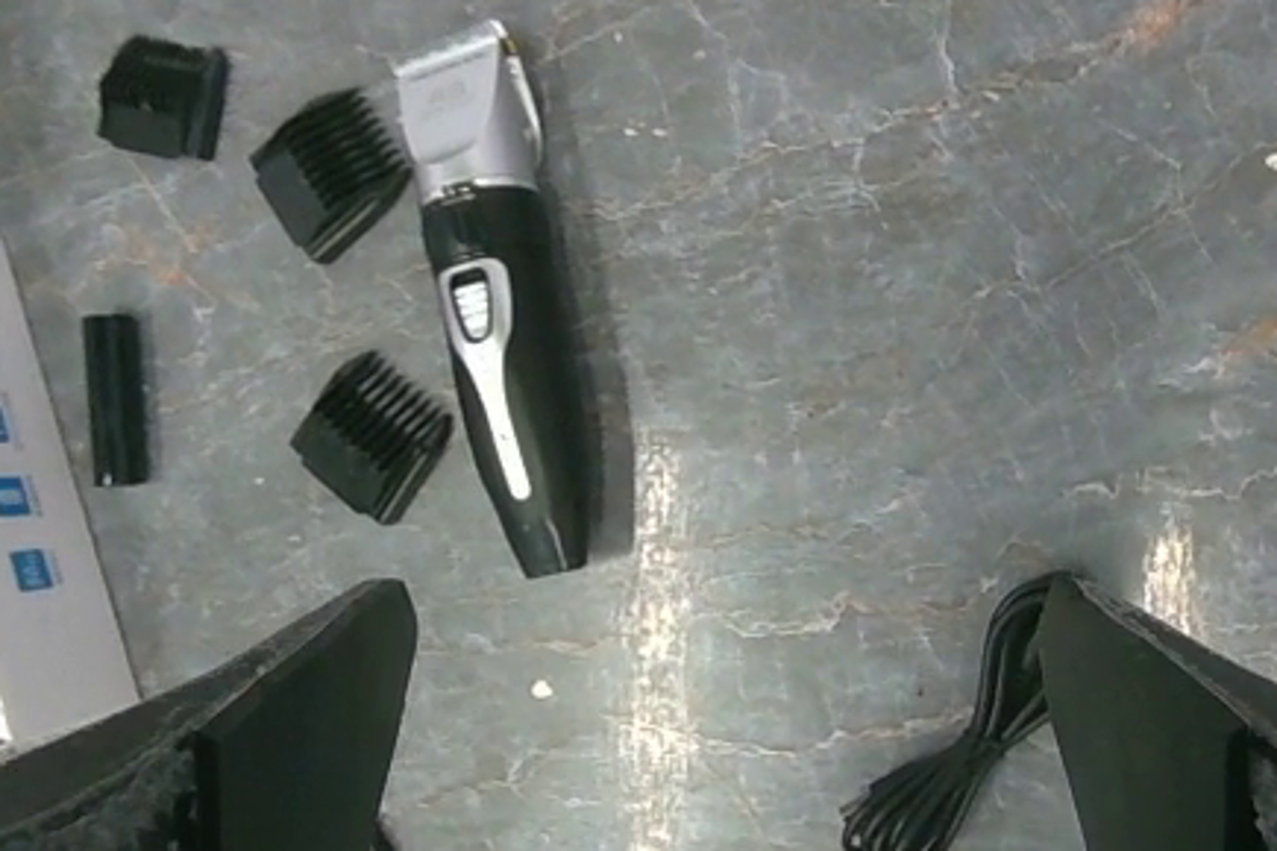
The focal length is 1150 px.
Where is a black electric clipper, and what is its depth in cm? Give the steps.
Pixel: (468, 107)
Endpoints: (453, 38), (562, 570)
Span in the image = sqrt((562 - 453)^2 + (570 - 38)^2) = 543 px
Real span: about 17.9 cm
Distance from the camera = focal length * real span / span in the image = 1150 * 17.9 / 543 = 37.9 cm
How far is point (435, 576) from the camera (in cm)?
41.1
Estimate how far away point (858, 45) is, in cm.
36.6
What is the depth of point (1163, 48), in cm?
34.1
